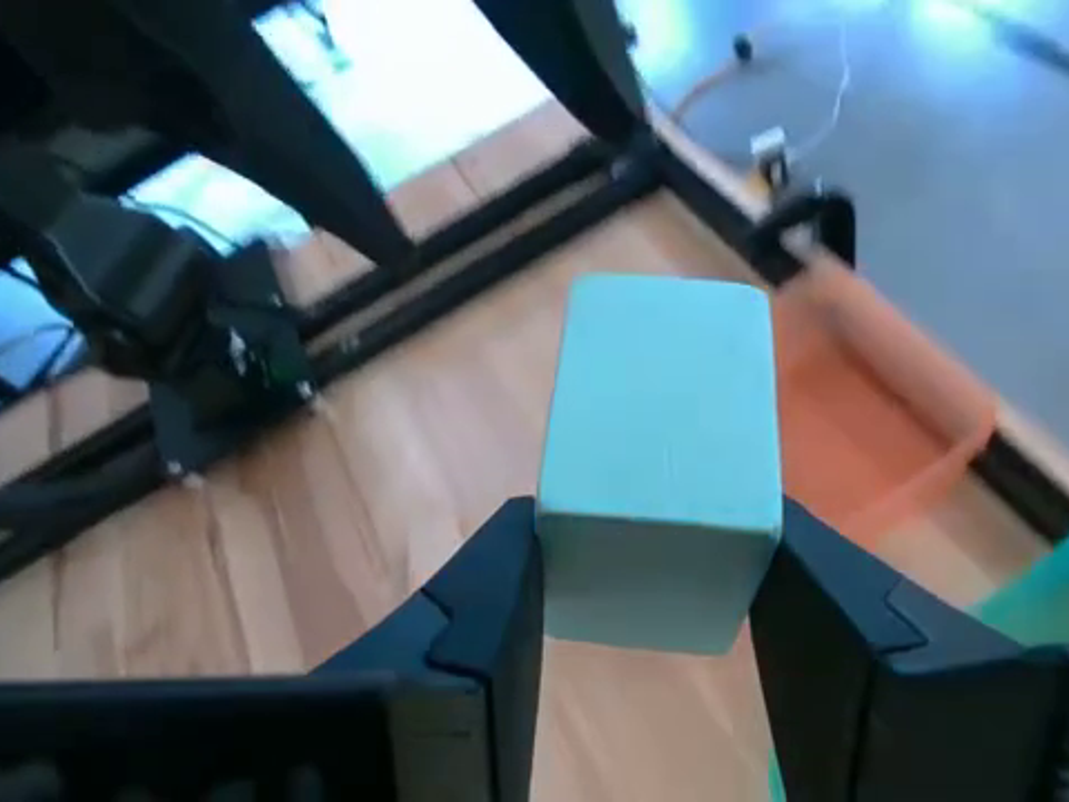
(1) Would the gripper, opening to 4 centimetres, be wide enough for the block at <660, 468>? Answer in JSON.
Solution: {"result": true}
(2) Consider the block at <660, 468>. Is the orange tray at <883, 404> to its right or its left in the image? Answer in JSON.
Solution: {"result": "right"}
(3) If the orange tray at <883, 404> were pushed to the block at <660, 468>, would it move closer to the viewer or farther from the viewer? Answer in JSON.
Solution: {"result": "closer"}
